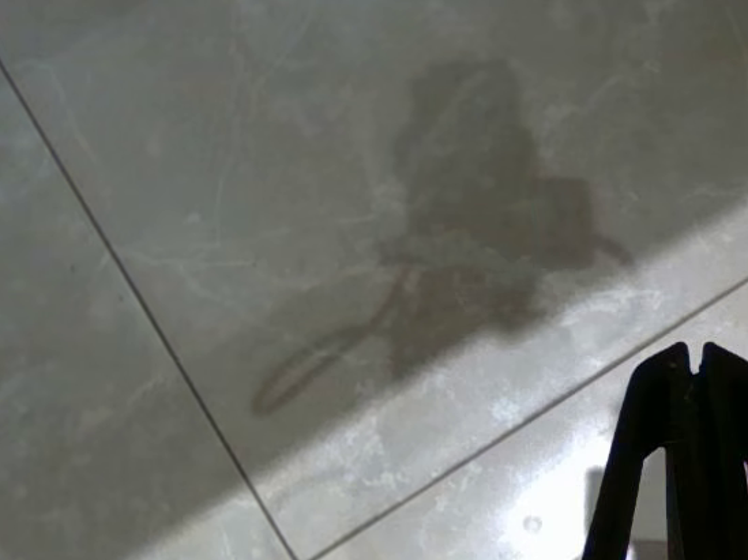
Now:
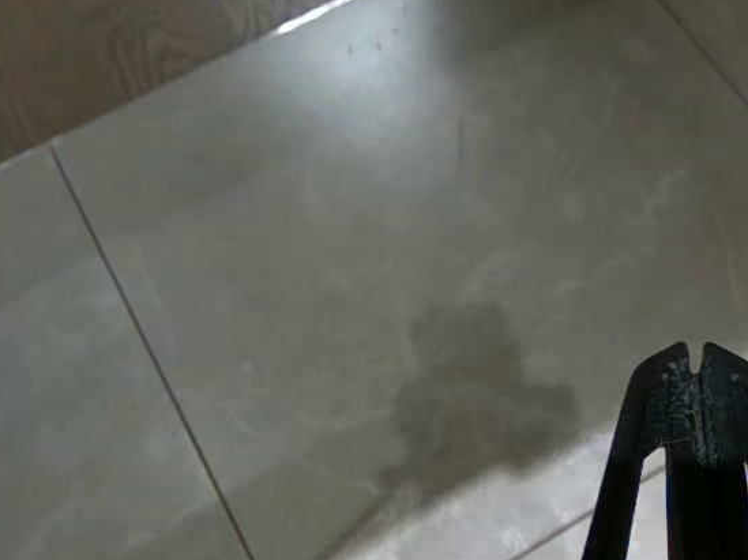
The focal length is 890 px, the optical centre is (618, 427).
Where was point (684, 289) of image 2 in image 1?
[694, 115]
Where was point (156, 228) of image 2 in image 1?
[70, 48]
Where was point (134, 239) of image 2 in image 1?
[46, 63]
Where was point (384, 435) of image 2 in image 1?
[356, 296]
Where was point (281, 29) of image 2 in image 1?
out of view
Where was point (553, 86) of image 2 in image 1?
out of view
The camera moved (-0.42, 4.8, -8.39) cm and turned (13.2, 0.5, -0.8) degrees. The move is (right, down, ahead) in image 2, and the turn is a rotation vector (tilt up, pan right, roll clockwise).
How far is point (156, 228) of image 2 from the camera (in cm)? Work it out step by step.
In image 1: (70, 48)
Lens distortion: small
With the camera's turn undone = (70, 48) rotated by (-13.2, -0.5, 0.8) degrees = (100, 264)
Shift in x = 100 - 156 = -56 px
Pixels from centre = 100 - 618 = -518 px
Depth = (focal length × move right - pixels from centre × move ahead) / shift = (890 × (-0.42) - (-518) × (-8.39)) / (-56) = (-373.8 - 4346.02) / (-56) = -4719.82 / (-56) = 84.3 cm
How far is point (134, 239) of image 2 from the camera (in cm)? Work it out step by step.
In image 1: (46, 63)
Lens distortion: small
With the camera's turn undone = (46, 63) rotated by (-13.2, -0.5, 0.8) degrees = (75, 277)
Shift in x = 75 - 134 = -59 px
Pixels from centre = 75 - 618 = -543 px
Depth = (focal length × move right - pixels from centre × move ahead) / shift = (890 × (-0.42) - (-543) × (-8.39)) / (-59) = (-373.8 - 4555.77) / (-59) = -4929.57 / (-59) = 83.6 cm
